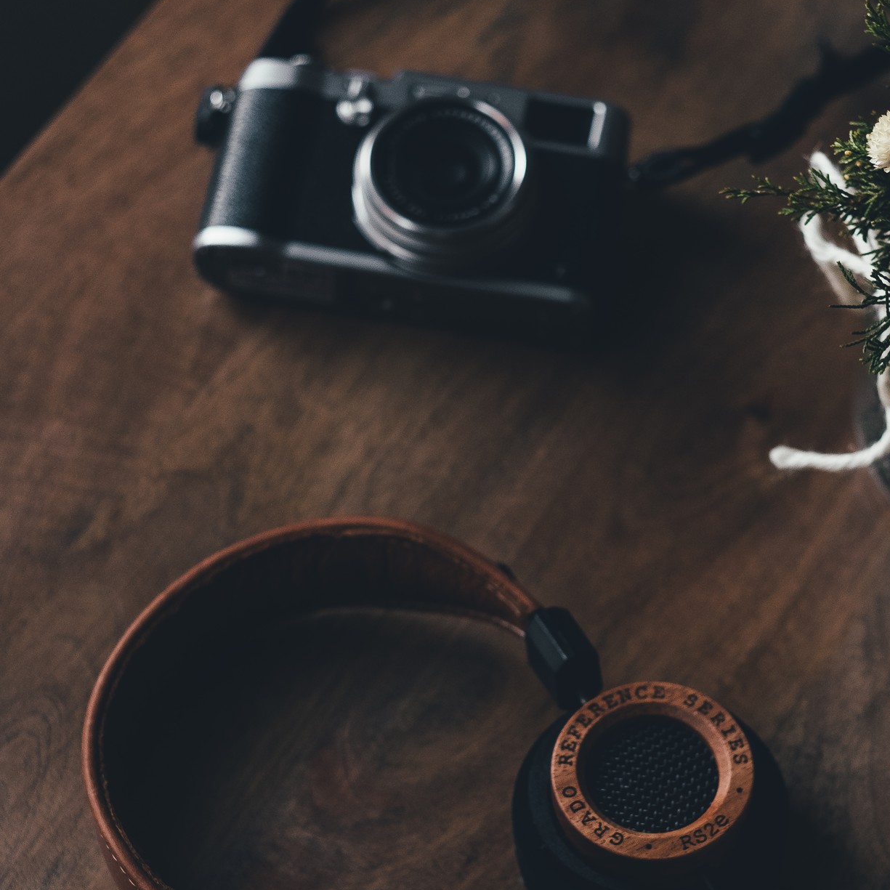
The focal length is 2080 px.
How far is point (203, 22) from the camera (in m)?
0.689
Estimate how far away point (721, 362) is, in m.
0.634
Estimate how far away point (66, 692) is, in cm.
57.3
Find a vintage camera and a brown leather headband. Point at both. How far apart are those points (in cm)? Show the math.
Vintage camera: pixel (413, 199), depth ≈ 61.5 cm
Brown leather headband: pixel (248, 609), depth ≈ 57.5 cm
Offset in the image plane ≈ 12.7 cm
Depth offset = 61.5 − 57.5 = 4.0 cm
Total distance = √(offset in the image plane² + depth offset²) = √(12.7² + 4.0²) = 13.3 cm
